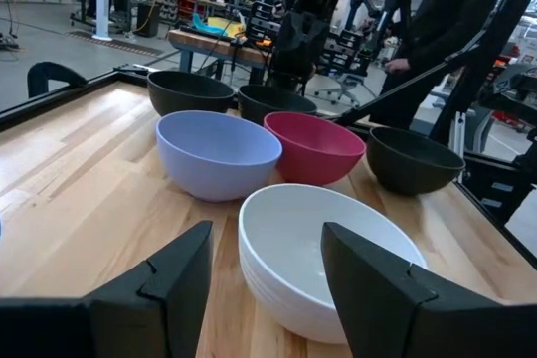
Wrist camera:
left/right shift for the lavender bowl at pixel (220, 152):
left 45 mm
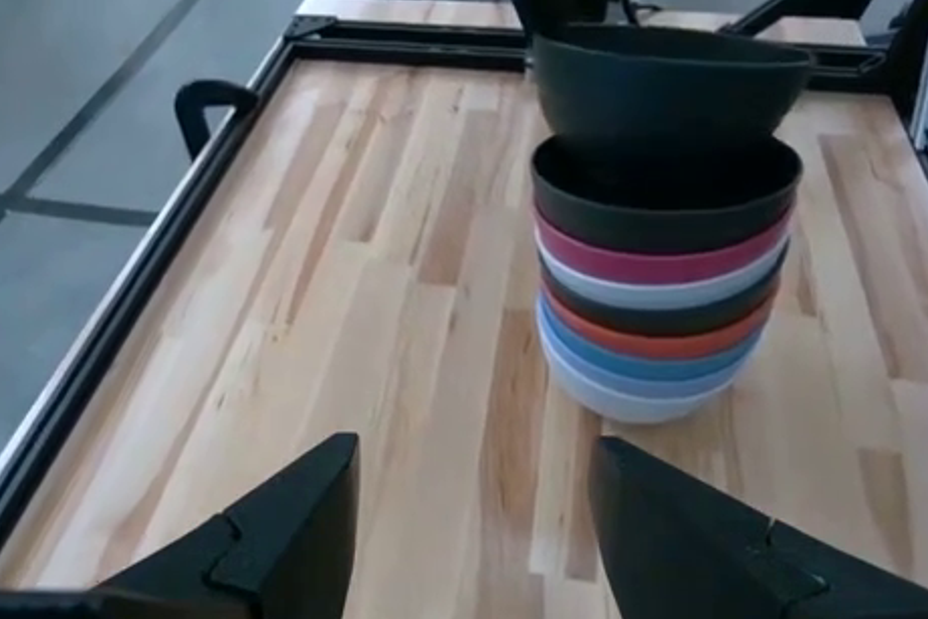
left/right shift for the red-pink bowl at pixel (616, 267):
right 92 mm
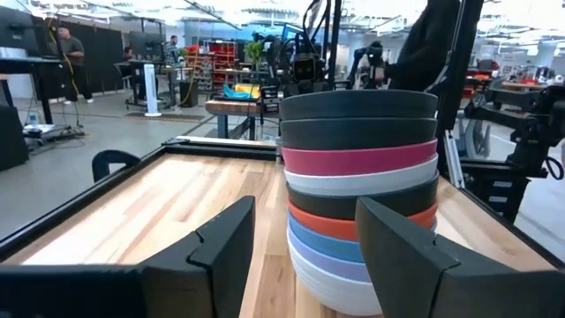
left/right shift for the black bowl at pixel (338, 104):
right 31 mm
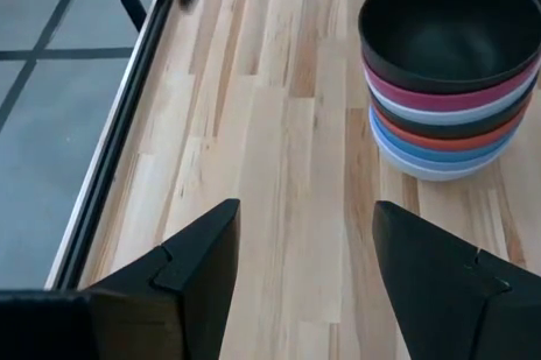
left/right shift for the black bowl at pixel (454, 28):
right 165 mm
